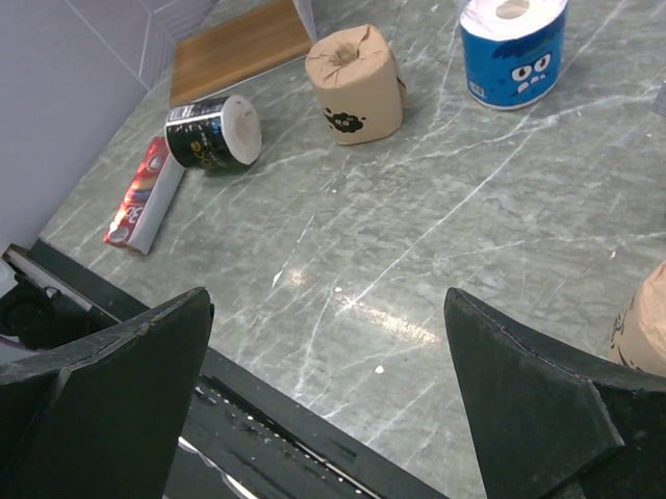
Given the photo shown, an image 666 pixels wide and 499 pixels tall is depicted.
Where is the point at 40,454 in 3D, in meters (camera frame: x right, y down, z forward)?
(-0.050, 0.035, 0.068)

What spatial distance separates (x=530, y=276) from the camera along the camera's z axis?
1.391 ft

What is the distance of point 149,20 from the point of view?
0.807 metres

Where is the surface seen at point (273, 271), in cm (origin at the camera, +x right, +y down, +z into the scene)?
(-8.8, 3.2, 53.1)

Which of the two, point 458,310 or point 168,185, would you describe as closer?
point 458,310

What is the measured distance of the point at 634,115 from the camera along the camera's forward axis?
46.3 cm

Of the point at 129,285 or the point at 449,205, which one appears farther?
the point at 129,285

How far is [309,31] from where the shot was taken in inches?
26.59

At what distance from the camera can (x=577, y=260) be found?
41.6 centimetres

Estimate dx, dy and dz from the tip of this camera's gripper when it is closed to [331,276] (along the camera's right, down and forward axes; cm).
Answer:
(-0.6, 1.6, 35.1)

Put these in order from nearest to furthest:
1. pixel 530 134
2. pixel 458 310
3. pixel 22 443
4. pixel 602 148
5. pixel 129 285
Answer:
pixel 22 443, pixel 458 310, pixel 602 148, pixel 530 134, pixel 129 285

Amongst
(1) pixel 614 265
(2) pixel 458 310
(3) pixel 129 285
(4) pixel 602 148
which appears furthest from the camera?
(3) pixel 129 285

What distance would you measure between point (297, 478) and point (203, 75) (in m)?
0.687

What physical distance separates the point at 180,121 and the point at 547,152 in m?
0.483

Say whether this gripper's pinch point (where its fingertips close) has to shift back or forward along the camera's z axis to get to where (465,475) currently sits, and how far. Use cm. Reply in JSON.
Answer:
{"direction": "forward", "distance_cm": 21.8}

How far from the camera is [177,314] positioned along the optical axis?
0.391 ft

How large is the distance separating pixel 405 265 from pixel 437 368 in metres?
0.121

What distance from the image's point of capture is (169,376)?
11.4 cm

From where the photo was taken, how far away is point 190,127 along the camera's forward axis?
565 mm

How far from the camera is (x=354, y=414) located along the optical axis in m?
0.422

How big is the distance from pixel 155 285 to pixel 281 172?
0.807 feet

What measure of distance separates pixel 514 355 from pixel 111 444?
0.291 ft

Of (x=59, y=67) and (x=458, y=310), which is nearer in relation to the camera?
(x=458, y=310)

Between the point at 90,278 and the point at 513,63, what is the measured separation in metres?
0.673

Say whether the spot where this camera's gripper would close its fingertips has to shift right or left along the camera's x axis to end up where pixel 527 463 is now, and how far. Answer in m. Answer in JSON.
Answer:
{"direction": "right", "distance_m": 0.043}

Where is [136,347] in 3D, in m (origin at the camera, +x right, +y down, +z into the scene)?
(-0.049, 0.024, 0.097)

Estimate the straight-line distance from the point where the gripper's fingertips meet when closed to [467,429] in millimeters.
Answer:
306
